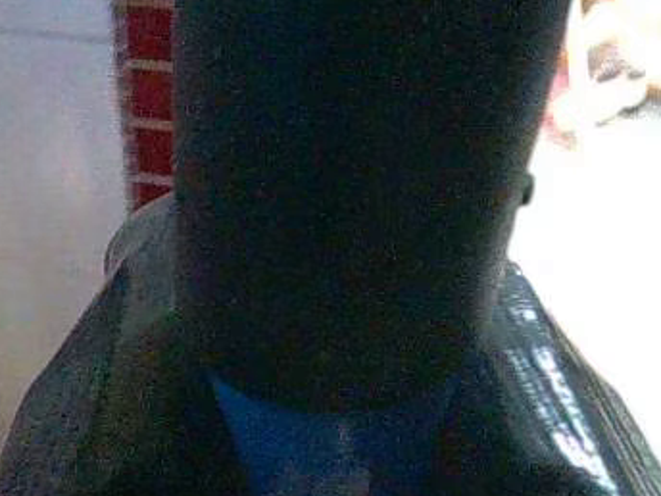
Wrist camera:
[INFO] farther target (pixel 118,139, pixel 191,385): pixel 118,139
[INFO] depth of pixel 146,312: 6.6 centimeters
[INFO] measured depth of pixel 498,431: 6.2 centimeters
[INFO] range to pixel 331,491: 6.4 centimeters
